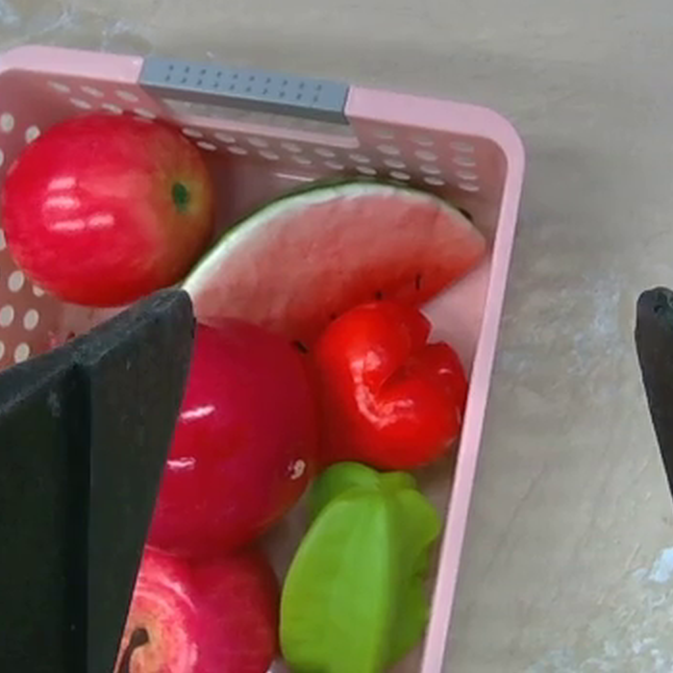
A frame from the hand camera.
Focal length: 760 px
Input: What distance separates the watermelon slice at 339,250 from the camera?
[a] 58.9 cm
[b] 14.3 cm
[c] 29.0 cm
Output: c
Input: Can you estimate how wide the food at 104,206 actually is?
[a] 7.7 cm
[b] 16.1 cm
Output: a
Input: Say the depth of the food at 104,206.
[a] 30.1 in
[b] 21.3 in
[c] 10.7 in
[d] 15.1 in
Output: c
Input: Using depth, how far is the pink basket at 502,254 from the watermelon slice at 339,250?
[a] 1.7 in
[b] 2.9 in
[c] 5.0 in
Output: b
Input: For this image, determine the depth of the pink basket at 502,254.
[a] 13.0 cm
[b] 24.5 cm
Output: b
